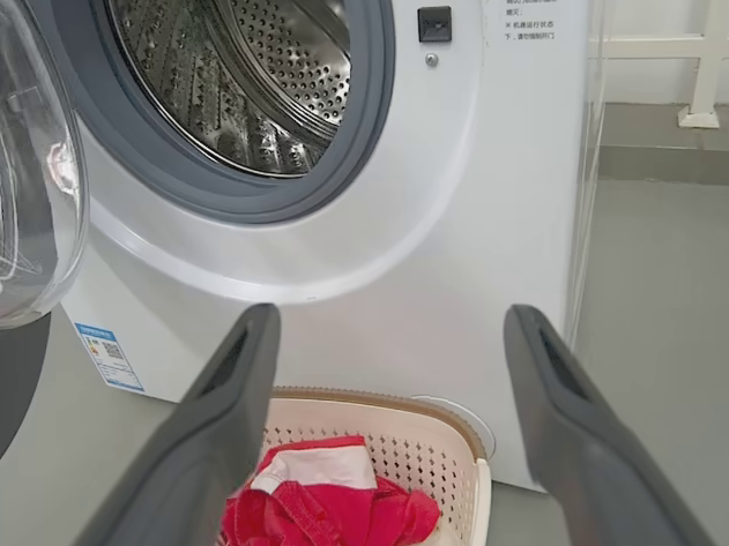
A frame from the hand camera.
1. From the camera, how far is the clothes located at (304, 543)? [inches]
19.5 in.
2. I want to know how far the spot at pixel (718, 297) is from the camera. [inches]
34.6 in.
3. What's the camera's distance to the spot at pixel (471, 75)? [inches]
16.0 in.
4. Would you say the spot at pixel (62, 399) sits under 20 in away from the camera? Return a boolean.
False
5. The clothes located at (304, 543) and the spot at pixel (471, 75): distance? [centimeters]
41.2 cm.
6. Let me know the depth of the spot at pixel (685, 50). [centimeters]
119.2 cm.
